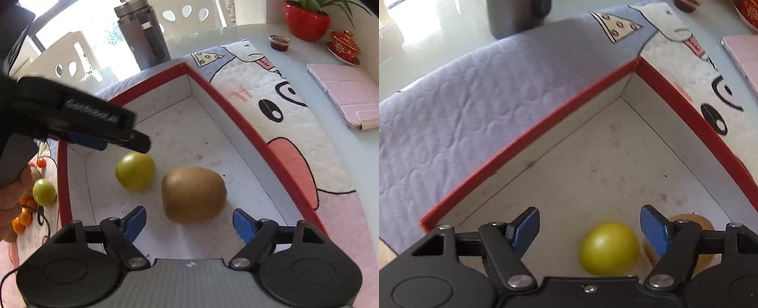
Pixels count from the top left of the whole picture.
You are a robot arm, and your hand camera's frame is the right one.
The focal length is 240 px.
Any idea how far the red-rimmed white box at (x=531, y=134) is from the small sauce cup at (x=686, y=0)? Roughly 39.8 centimetres.
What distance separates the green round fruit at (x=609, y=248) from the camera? I'd estimate 16.4 centimetres.
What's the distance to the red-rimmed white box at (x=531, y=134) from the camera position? That's 16.2 centimetres.
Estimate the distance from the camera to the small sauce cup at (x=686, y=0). About 33.7 centimetres.
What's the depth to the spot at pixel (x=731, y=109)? Close to 25.8 centimetres.
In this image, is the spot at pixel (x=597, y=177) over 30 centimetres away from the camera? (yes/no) no
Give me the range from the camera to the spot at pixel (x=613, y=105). It's roughly 24.4 centimetres from the lens.
